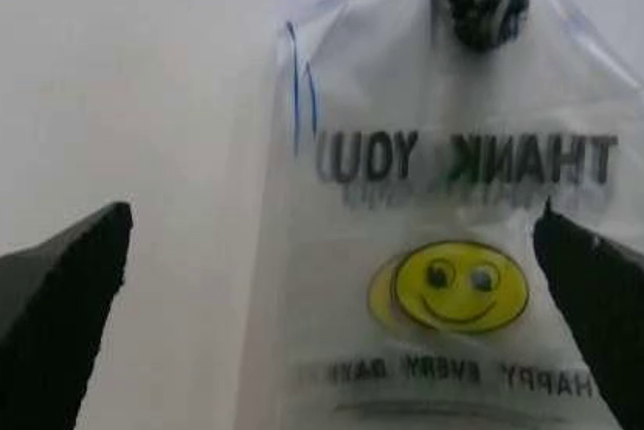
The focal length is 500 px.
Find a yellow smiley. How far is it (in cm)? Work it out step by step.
Position in the image: (458, 287)
Edges: (370, 287), (526, 287)
Apparent span = 526 - 370 = 156 px
Physical span ≈ 13.3 cm
Depth = focal length × physical span / apparent span = 500 × 13.3 / 156 = 42.6 cm
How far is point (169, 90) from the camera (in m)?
0.39
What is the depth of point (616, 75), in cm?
39.6
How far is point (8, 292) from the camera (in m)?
0.09
